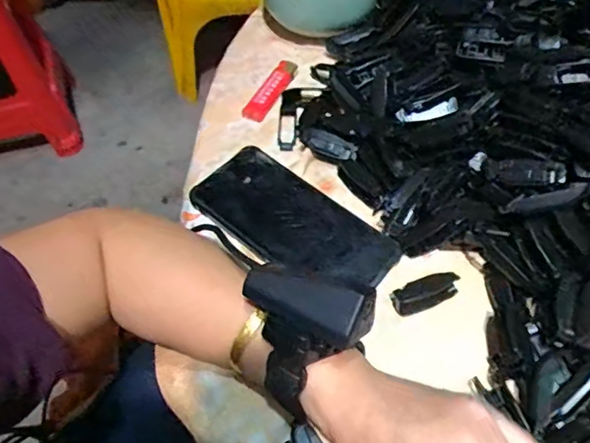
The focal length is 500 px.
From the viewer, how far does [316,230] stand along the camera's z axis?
0.393 metres

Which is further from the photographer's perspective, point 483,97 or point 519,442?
point 483,97

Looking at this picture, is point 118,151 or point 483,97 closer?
point 483,97

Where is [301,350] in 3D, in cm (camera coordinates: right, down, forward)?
(0.3, 6.9, 27.1)

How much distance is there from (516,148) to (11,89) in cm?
135.9

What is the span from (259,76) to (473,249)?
26.5 cm

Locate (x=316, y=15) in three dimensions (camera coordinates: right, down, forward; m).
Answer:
(0.022, -0.208, 0.510)

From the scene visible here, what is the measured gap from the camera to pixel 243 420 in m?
0.317

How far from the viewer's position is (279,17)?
52.1 cm

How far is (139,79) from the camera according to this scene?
5.277ft

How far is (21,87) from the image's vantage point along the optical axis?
1332mm

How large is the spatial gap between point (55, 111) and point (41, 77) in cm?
10.3

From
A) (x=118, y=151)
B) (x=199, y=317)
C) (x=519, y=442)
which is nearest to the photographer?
(x=519, y=442)

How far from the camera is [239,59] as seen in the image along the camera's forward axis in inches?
20.73

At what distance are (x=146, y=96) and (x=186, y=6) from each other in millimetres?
358

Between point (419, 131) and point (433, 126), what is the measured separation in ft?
0.037

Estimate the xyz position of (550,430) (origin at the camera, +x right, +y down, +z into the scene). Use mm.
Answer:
(150, 123, 297)

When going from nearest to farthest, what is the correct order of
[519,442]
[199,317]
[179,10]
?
[519,442]
[199,317]
[179,10]

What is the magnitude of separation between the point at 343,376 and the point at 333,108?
0.842ft

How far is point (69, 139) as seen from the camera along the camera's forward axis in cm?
149.5

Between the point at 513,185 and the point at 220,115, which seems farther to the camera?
the point at 220,115

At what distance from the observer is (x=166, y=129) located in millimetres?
1651

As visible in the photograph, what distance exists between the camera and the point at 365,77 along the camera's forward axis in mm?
462
